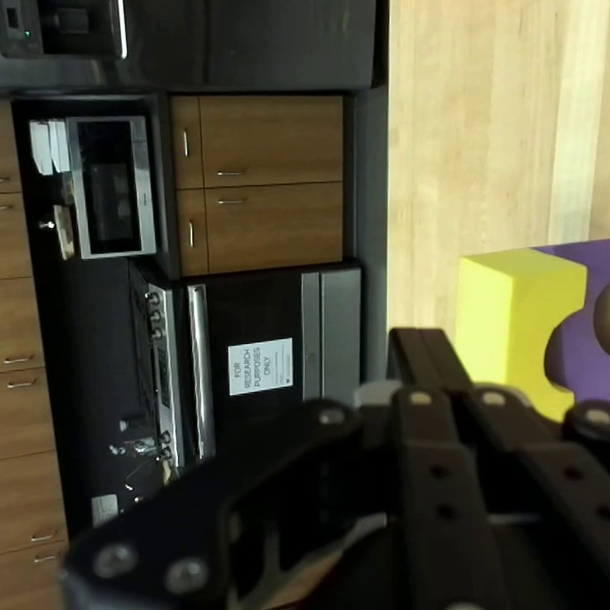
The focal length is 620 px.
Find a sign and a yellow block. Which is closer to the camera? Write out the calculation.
Sign: pixel (260, 367), depth ≈ 268.4 cm
Yellow block: pixel (486, 321), depth ≈ 26.6 cm
Comparison: 26.6 < 268.4
Closer: yellow block
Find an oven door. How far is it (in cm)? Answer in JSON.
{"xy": [251, 305], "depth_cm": 260.0}
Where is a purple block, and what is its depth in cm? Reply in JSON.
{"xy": [582, 352], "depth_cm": 27.9}
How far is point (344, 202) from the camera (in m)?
2.769
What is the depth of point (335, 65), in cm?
238.8
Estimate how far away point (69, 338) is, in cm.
281.1
